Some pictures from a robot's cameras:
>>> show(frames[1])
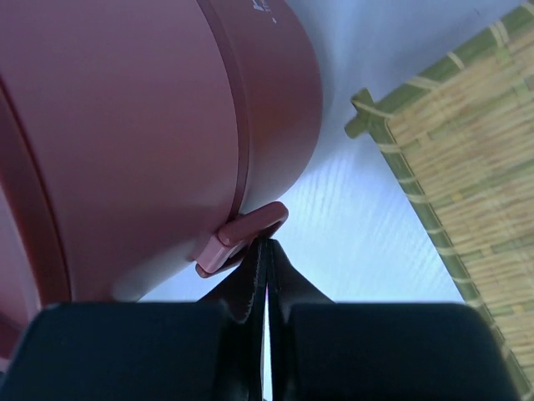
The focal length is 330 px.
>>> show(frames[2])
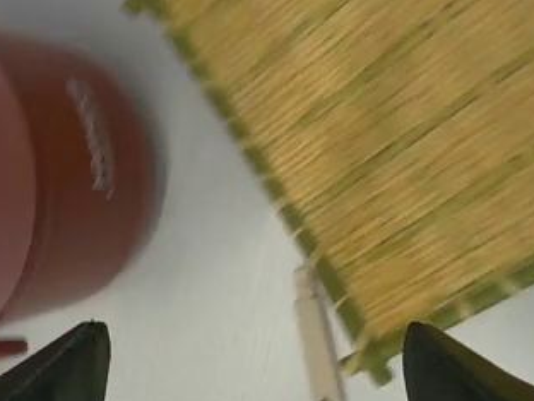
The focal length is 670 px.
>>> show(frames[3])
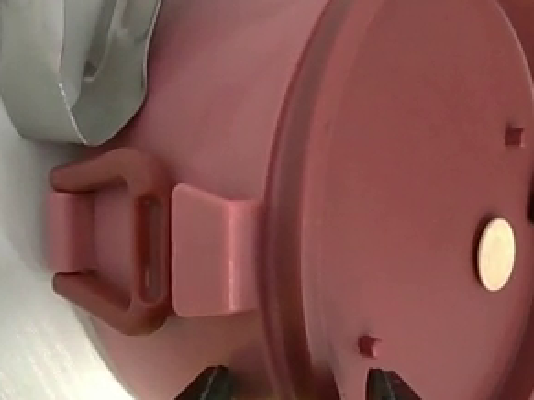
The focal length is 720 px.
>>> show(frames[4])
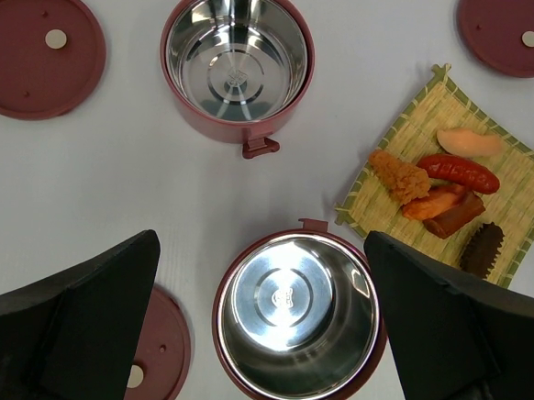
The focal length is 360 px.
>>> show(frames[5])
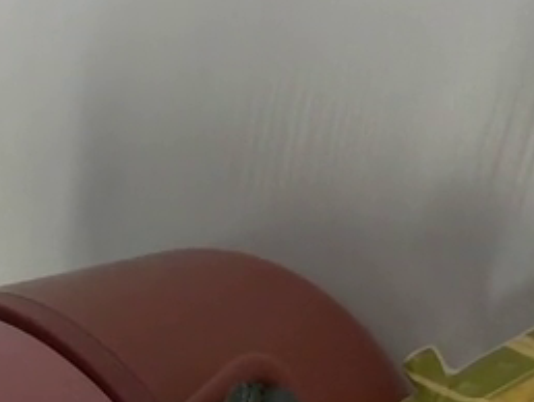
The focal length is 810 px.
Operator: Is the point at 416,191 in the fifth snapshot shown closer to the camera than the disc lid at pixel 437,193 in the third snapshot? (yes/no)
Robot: no
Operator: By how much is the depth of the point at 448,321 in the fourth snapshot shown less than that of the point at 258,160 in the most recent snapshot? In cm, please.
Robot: 16.3 cm
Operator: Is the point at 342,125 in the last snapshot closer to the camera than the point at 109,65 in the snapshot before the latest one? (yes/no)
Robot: yes
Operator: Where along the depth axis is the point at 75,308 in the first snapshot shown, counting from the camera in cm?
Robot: 3.4 cm
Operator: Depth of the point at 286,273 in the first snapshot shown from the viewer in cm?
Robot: 10.3 cm
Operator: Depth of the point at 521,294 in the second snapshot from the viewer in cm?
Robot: 28.2 cm
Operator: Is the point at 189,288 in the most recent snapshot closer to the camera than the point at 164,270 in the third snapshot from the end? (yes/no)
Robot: no
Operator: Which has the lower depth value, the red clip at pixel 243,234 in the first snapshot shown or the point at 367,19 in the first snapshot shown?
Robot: the red clip at pixel 243,234 in the first snapshot shown
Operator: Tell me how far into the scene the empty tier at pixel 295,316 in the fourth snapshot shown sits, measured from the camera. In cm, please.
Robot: 37.0 cm
